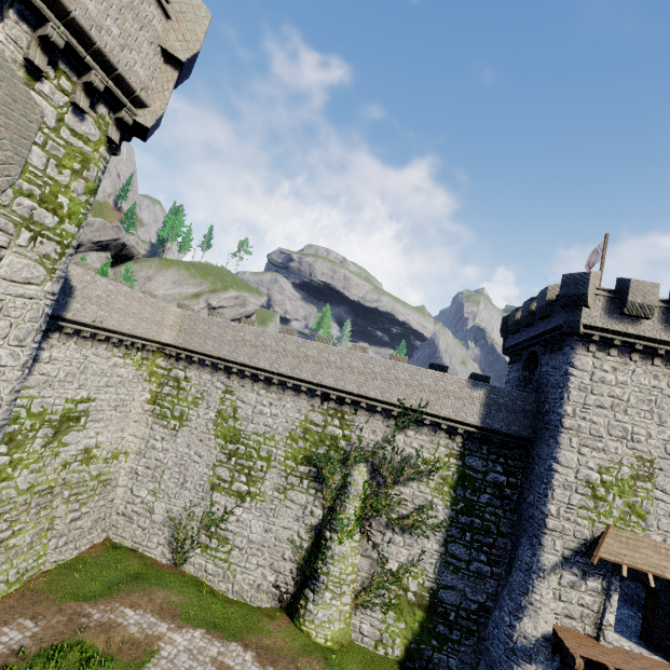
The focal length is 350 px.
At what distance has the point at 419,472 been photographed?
67.3 feet

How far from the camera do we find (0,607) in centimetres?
1541

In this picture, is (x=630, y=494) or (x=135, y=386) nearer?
(x=630, y=494)

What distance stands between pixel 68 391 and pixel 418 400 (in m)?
19.5

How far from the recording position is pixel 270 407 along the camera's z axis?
75.2 feet

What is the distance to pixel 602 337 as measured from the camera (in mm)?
17598

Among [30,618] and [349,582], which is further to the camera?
[349,582]

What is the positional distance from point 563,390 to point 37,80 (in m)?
22.4

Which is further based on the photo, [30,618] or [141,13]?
[30,618]

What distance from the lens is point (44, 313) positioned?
8258mm

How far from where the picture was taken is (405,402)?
21192 millimetres

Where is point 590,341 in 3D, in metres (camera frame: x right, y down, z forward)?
(13.28, 0.36, 17.77)

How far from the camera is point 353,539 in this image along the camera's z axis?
20.1 metres

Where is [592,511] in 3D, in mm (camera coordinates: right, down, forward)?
(12489, 8587, 16558)

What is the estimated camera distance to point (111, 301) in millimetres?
19332

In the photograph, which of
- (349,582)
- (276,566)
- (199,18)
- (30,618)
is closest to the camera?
(199,18)

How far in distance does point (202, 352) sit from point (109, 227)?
4520cm

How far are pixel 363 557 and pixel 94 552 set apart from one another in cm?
1598

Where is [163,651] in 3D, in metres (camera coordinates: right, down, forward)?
(-7.80, 14.40, 15.76)

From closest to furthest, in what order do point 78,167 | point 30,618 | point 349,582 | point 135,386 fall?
1. point 78,167
2. point 30,618
3. point 349,582
4. point 135,386

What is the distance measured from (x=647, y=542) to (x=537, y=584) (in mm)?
5405

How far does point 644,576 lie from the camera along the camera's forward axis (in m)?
16.4

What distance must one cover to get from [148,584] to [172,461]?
672 centimetres
